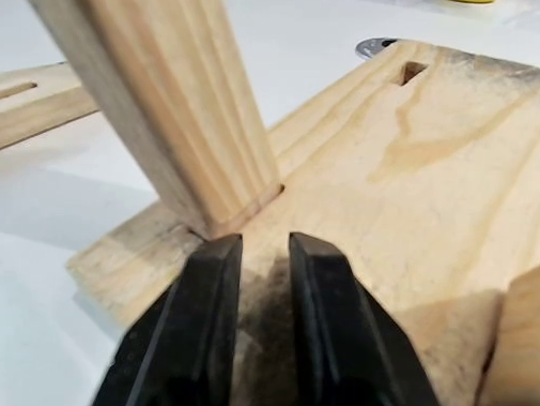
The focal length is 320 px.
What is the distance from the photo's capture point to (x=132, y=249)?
0.109 metres

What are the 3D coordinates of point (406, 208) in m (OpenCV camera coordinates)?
(0.049, 0.002, 0.120)

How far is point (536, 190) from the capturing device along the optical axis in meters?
0.126

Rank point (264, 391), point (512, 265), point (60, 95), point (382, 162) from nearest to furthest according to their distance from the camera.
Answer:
1. point (264, 391)
2. point (512, 265)
3. point (382, 162)
4. point (60, 95)

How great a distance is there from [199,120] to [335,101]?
108 mm

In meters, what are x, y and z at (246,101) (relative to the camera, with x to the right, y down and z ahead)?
(-0.007, -0.032, 0.105)

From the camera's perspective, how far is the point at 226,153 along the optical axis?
0.103m

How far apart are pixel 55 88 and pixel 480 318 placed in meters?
0.259

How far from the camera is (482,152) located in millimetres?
144

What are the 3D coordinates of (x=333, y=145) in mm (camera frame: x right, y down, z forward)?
(28, -26, 151)

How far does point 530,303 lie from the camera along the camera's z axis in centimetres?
7.9

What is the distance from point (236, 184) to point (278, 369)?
5.8 centimetres

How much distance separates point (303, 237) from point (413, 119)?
0.104 m

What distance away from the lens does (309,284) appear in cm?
6.8

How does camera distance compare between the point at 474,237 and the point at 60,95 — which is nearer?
the point at 474,237

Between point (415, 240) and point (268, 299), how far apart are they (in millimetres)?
53

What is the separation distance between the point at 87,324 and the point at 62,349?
11 millimetres

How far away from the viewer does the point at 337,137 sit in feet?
0.508

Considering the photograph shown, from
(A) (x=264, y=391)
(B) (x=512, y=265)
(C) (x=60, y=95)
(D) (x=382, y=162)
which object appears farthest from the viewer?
(C) (x=60, y=95)

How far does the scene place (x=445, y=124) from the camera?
0.160m

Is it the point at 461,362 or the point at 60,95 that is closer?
the point at 461,362

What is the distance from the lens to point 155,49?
3.12 inches

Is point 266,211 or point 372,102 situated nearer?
point 266,211
